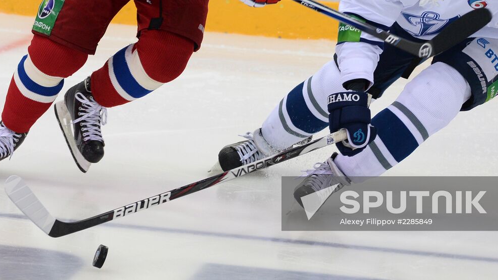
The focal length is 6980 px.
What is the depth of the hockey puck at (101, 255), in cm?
2800.0
